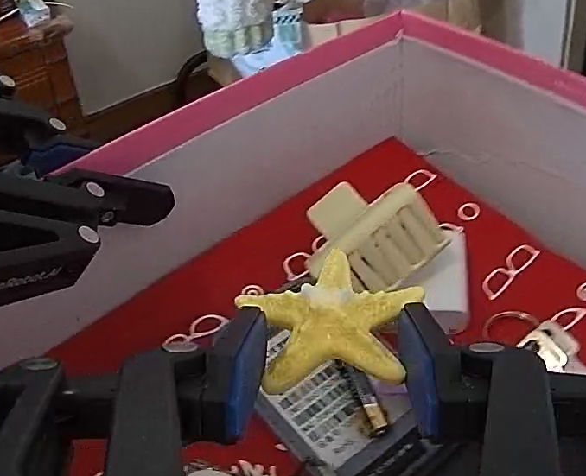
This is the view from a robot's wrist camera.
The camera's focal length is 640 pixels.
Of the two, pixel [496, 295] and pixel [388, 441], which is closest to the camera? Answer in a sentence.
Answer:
It's pixel [388, 441].
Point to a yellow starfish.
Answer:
[331, 314]
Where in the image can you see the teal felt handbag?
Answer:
The camera can't see the teal felt handbag from here.
